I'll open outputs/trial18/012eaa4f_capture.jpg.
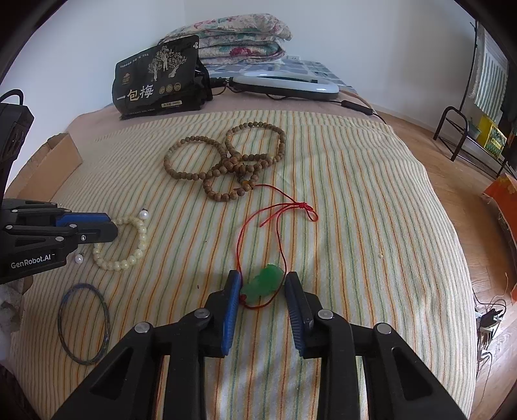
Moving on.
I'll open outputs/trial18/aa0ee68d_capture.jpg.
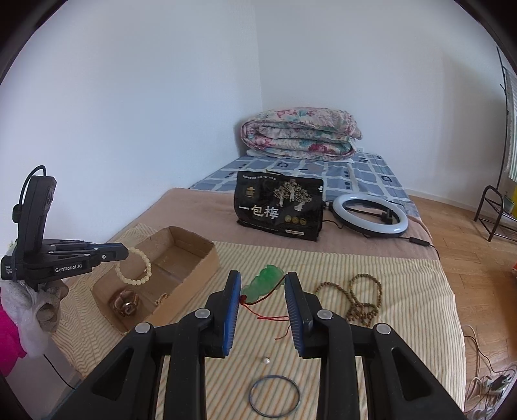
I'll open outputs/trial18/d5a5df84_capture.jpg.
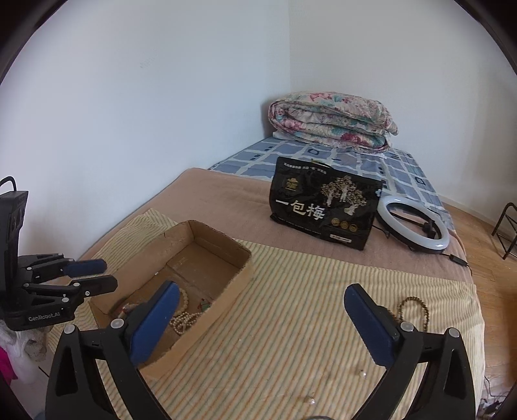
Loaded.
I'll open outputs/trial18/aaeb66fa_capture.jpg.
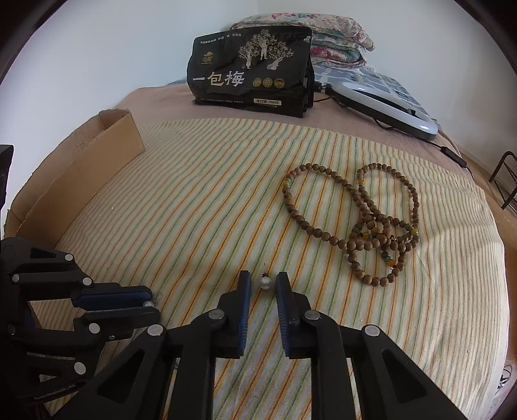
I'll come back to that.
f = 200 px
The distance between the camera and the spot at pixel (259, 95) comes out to 0.267 m.
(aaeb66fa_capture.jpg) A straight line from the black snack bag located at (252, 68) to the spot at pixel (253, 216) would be 0.260 m long.
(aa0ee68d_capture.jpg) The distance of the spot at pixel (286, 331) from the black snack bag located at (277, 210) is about 0.295 m.
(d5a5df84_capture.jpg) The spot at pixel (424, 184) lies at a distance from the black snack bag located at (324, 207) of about 0.754 m.
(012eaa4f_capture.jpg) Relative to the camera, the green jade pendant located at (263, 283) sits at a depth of 0.121 m.
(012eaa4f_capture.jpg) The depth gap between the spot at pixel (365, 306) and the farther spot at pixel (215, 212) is 0.047 m.
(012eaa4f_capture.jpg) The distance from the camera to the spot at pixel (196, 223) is 0.150 m.
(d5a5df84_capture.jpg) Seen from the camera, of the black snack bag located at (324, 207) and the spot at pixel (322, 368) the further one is the black snack bag located at (324, 207).
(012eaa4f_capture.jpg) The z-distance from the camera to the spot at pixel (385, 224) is 0.149 m.
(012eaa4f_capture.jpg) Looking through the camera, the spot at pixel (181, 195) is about 0.168 m away.
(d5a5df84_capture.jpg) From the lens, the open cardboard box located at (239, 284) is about 0.293 m away.
